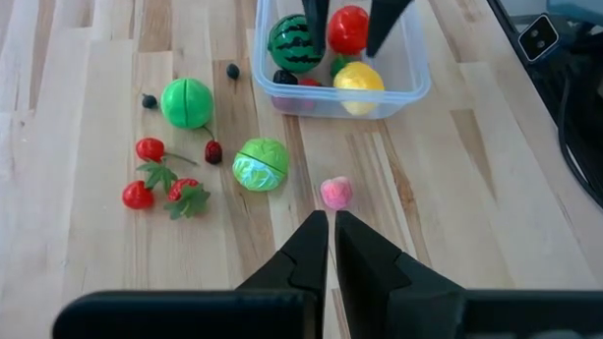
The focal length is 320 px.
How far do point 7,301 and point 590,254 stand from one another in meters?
0.541

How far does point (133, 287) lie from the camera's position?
26.9cm

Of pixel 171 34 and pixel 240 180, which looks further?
pixel 171 34

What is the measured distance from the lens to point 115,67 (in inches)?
13.97

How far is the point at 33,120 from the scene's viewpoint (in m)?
0.320

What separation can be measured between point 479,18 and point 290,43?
1.007ft

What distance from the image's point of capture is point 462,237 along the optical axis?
0.316m

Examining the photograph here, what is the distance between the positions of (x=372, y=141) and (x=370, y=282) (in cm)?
29.5

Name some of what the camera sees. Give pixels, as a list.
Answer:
- clear tupperware (411, 83)

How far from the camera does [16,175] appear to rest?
297 millimetres

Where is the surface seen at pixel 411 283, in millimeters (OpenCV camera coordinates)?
(21, 22, 60)

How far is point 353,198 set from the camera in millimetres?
321

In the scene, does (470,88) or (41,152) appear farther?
(470,88)

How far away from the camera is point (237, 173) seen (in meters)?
0.292

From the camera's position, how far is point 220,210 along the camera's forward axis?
30.3 cm

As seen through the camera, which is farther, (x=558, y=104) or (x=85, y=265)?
(x=558, y=104)

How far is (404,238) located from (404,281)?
0.875 feet

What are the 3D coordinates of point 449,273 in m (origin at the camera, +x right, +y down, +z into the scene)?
(0.141, 0.100, 0.300)
